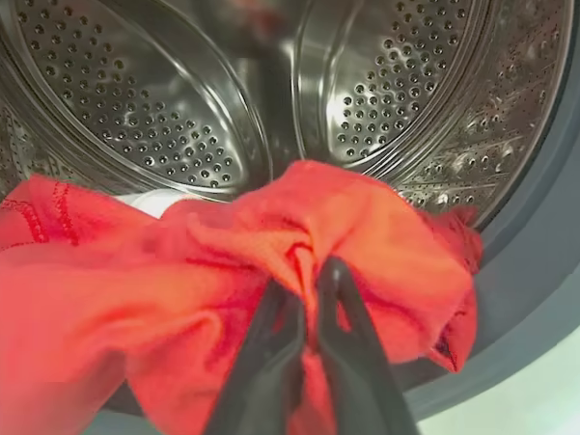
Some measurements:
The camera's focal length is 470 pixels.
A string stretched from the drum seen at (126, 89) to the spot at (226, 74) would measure 110 mm.
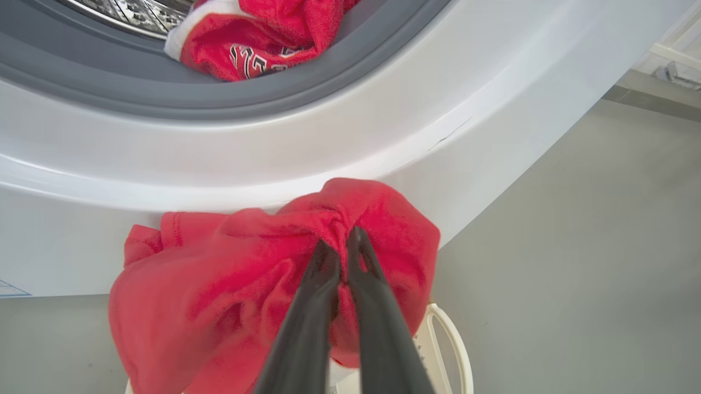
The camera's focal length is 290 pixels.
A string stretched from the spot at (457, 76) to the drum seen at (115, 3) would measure 245 mm.
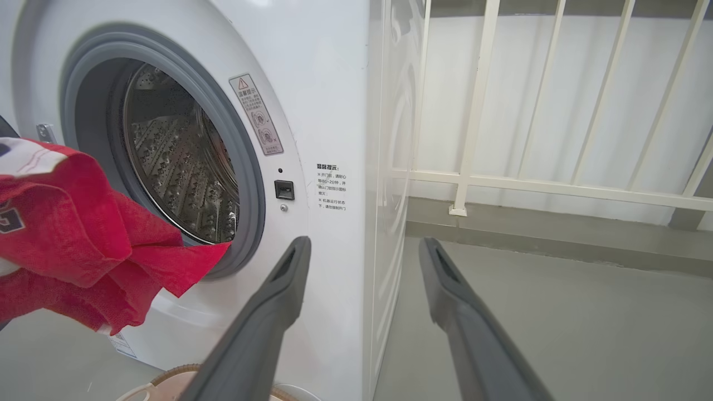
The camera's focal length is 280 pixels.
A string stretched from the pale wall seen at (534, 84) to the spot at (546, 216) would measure 557 mm.
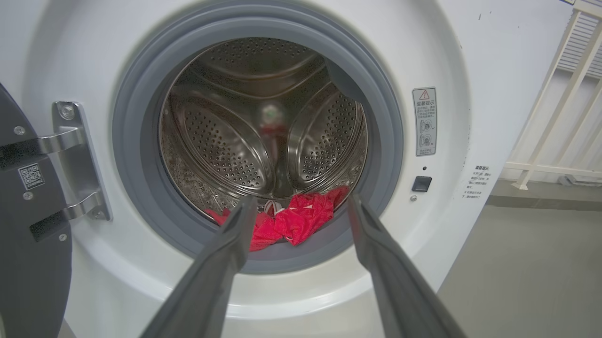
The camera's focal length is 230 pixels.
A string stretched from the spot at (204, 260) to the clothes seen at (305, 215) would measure 317 mm.
